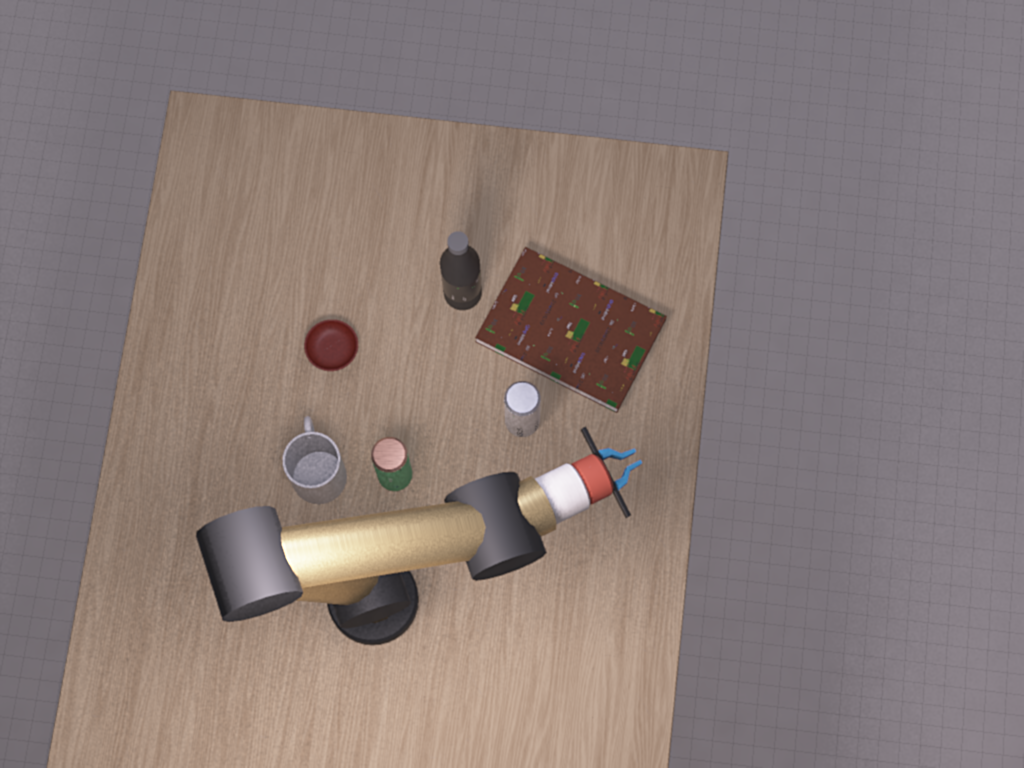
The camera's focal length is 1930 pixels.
For this image, determine the depth of the mug seen at 314,466. Approx. 291 centimetres.
What distance is there between the mug seen at 314,466 and the bottle seen at 460,273? Approx. 37 centimetres.
Quick one: the spot at 314,549 or the book seen at 570,329, which is farther out from the camera? The book seen at 570,329.
Could you tell me how far apart the can seen at 522,408 and the spot at 338,355 really are? Approx. 33 centimetres.
Could you estimate how far the bottle seen at 460,273 is from the camera? Approx. 284 centimetres.
Find the real distance, not the image one, between the book seen at 570,329 and the spot at 327,496. Approx. 45 centimetres.
Give me the range from the camera to the spot at 573,354. Approx. 294 centimetres.
